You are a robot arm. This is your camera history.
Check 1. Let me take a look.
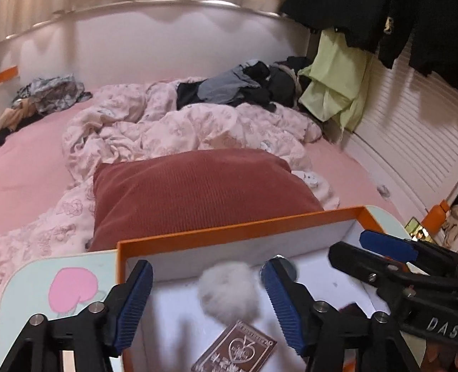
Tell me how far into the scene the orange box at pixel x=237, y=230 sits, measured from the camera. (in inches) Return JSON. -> {"estimate_in": 6.3}
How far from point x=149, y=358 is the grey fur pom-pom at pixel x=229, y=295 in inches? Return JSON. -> {"estimate_in": 3.2}
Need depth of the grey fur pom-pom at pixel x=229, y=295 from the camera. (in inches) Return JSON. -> {"estimate_in": 6.1}
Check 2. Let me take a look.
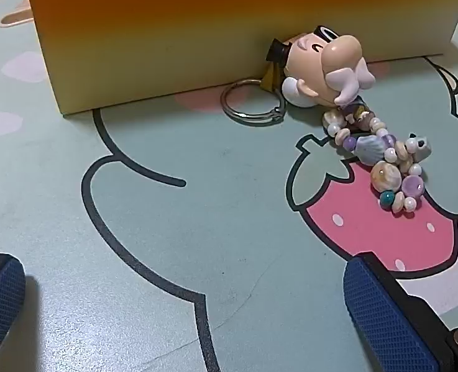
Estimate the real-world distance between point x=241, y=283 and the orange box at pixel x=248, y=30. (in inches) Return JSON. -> {"estimate_in": 3.9}
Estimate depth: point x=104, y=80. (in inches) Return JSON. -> {"estimate_in": 5.6}
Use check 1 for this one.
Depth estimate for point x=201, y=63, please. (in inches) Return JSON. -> {"estimate_in": 43.2}
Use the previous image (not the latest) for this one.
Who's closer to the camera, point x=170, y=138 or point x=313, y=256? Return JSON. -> {"estimate": "point x=313, y=256"}
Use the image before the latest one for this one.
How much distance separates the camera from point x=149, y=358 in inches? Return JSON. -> {"estimate_in": 4.7}
